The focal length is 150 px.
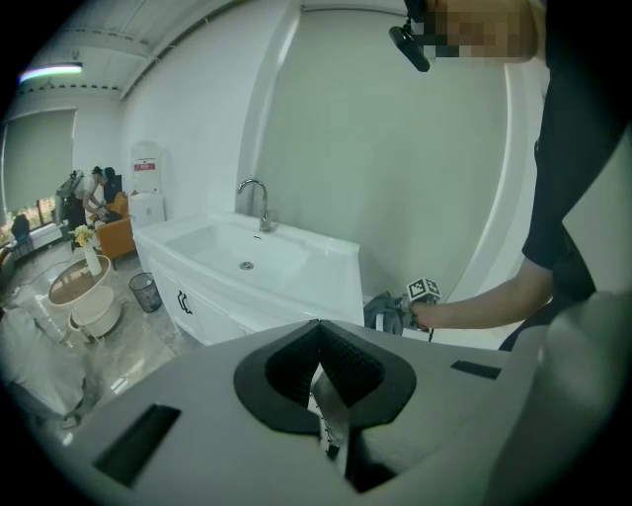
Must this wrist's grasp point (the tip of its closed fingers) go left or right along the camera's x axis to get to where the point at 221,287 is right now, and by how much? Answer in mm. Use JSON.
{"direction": "left", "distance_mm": 278}

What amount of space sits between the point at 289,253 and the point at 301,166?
529 mm

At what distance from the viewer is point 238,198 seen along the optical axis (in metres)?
0.85

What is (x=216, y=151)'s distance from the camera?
2.457ft

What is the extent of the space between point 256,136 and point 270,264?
812 mm

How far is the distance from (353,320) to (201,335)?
0.84 m

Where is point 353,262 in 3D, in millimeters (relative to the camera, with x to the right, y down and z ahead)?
(164, 58, 684)

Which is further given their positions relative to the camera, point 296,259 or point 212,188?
point 212,188

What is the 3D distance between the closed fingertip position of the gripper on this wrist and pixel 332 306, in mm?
338

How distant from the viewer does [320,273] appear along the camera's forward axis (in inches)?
24.31

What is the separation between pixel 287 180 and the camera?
871 millimetres

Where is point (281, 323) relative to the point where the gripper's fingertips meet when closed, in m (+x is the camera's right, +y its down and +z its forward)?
(-0.106, 0.148, 0.268)

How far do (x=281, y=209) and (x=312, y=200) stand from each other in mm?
215

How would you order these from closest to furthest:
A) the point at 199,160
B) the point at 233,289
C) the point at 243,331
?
the point at 233,289
the point at 243,331
the point at 199,160

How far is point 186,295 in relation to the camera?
505mm

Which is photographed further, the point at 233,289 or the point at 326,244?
the point at 326,244

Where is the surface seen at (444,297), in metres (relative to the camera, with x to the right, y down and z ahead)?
(0.944, 0.358, 0.886)

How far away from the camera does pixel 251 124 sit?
0.69 m

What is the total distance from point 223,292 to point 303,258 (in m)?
0.40

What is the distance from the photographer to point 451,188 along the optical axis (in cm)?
65.9

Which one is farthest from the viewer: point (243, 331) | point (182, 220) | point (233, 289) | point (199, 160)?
point (199, 160)

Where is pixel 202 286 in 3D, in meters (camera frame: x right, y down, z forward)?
(-0.391, 0.123, 0.427)

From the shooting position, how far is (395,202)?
2.533 feet

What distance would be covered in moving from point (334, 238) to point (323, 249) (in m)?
0.09

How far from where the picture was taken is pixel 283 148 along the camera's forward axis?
809mm

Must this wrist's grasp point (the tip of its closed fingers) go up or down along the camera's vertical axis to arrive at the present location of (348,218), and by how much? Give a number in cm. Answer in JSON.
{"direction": "up", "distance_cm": 23.8}

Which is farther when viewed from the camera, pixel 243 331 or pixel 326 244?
pixel 326 244
